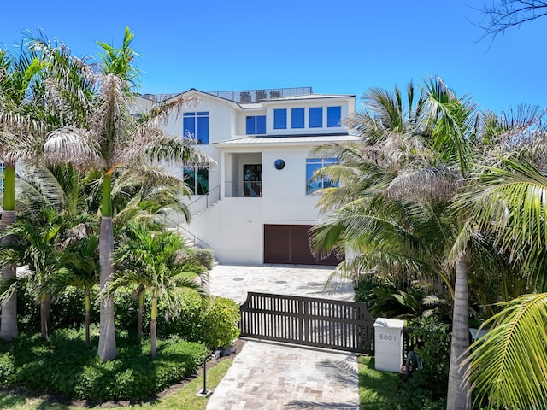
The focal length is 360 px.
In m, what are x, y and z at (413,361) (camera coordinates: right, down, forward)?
(2.89, 3.24, 7.41)

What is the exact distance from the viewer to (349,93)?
21.3m

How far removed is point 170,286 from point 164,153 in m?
2.71

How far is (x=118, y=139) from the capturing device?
7059mm

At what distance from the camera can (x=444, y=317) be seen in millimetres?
9125

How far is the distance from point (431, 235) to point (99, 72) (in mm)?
7094

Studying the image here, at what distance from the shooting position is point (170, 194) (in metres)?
13.9

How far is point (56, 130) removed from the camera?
671 centimetres

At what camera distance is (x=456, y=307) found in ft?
17.5

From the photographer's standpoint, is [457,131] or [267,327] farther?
[267,327]

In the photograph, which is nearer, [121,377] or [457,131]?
[457,131]

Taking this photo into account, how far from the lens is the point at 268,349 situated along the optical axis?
8.91 m

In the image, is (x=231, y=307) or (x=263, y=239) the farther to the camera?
(x=263, y=239)

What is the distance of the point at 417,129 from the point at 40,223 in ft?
29.3

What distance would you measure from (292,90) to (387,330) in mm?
24908

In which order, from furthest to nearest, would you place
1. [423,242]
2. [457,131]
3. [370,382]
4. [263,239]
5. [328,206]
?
[263,239]
[328,206]
[370,382]
[423,242]
[457,131]

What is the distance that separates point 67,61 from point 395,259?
7524 mm

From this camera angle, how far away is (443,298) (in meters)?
9.20

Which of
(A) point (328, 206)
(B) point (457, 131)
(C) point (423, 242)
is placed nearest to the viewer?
(B) point (457, 131)

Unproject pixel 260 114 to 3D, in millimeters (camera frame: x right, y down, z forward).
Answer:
(-884, -6018, 23906)

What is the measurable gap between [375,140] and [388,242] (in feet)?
16.9

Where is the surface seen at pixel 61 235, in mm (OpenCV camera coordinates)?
(-5161, 737, 8703)

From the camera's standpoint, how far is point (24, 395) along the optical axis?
6.77m
